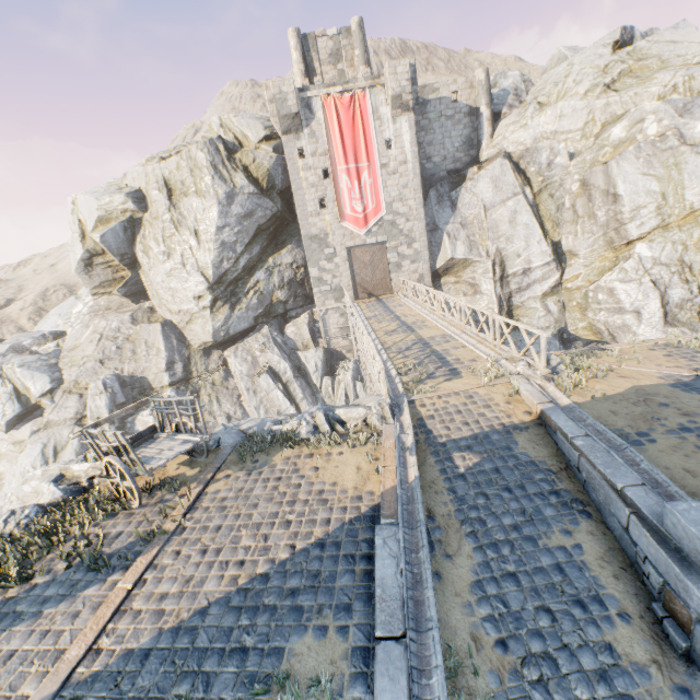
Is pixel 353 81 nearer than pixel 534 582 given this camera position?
No

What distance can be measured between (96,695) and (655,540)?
23.3ft

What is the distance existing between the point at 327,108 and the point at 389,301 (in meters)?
13.2

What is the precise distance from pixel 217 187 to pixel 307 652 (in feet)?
87.3

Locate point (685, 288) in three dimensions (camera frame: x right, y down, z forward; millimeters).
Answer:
(17241, -3178, 18000)

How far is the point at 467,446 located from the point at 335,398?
19000 mm

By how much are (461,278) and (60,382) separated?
30.6 m

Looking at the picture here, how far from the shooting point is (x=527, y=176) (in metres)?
25.2

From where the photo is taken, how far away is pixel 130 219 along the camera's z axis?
27141 mm

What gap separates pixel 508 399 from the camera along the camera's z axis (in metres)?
8.98

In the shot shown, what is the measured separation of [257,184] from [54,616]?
26321mm

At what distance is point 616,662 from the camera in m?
4.29

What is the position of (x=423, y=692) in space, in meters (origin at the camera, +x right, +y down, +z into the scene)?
(0.74, 3.43, 3.51)

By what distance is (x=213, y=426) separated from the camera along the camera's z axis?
9766mm

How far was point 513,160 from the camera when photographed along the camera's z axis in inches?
1017

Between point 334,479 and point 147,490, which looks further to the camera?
point 147,490

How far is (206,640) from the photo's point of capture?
14.4 ft

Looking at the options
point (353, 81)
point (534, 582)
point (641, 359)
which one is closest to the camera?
point (534, 582)

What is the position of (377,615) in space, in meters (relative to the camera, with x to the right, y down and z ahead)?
(0.33, 3.19, 4.20)

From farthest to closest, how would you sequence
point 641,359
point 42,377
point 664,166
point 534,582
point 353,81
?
point 42,377 > point 353,81 > point 664,166 > point 641,359 > point 534,582

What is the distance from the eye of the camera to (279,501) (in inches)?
261

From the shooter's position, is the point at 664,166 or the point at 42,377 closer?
the point at 664,166

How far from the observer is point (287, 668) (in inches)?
150
